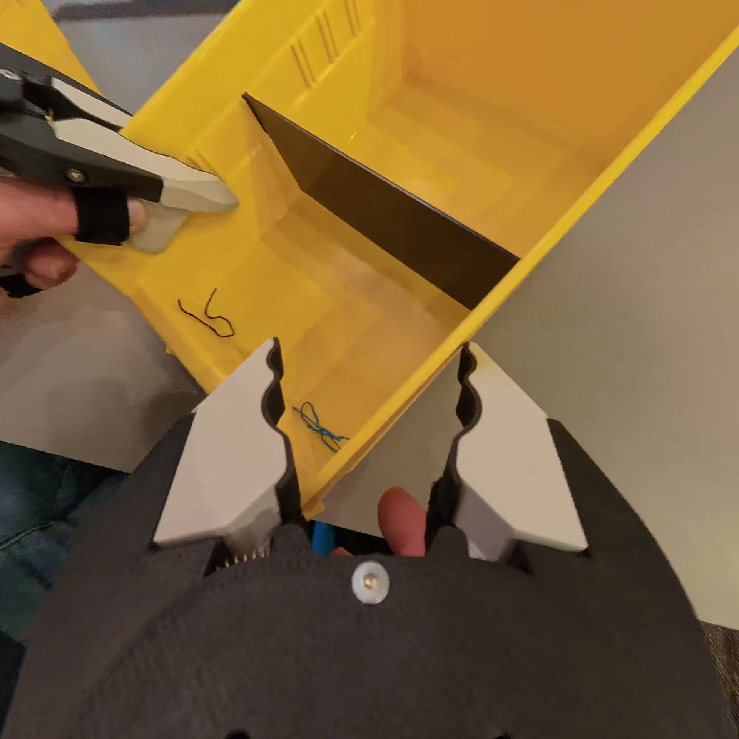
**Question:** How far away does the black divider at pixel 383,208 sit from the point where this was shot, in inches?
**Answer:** Its depth is about 7.0 inches.

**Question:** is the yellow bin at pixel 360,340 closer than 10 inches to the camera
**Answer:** yep

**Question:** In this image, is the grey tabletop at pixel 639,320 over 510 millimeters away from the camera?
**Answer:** nope

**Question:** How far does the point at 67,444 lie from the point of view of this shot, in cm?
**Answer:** That's 23.8 centimeters.

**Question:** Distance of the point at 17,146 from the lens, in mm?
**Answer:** The point at 17,146 sits about 123 millimeters away.

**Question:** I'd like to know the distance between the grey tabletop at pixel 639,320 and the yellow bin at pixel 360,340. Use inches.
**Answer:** About 7.7 inches apart.

